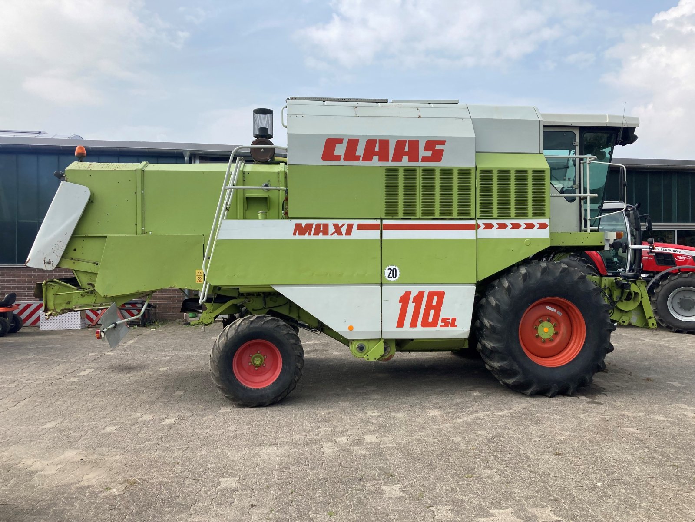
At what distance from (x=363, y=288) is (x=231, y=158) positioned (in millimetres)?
2066

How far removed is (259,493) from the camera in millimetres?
3635

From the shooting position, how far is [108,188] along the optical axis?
239 inches

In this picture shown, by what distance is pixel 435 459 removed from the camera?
4188 millimetres

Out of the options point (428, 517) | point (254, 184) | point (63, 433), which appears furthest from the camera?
point (254, 184)

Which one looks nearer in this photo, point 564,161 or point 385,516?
point 385,516

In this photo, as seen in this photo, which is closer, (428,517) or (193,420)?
(428,517)

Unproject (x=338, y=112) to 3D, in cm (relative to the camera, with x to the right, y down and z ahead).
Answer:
(-11, -170, 577)

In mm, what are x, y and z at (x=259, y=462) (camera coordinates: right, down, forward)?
(-733, 1669, 4164)

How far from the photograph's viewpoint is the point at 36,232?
42.9 feet

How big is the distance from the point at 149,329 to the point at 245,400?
736 cm

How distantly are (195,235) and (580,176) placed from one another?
4.91 metres

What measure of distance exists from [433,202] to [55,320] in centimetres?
1080

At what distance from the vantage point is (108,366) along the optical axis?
310 inches

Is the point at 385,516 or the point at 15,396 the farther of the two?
the point at 15,396

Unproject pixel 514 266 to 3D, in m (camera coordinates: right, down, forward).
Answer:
(2.00, 0.06, 6.04)

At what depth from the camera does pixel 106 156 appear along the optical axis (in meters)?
13.2

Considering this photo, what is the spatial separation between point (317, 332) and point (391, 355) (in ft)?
3.28

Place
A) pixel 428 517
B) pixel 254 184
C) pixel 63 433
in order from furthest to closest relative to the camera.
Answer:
pixel 254 184 > pixel 63 433 > pixel 428 517

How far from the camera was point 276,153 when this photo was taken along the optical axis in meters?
6.95

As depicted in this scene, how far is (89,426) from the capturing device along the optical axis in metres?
5.12

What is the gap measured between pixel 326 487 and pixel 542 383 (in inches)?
125

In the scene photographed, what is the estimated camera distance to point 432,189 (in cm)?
578
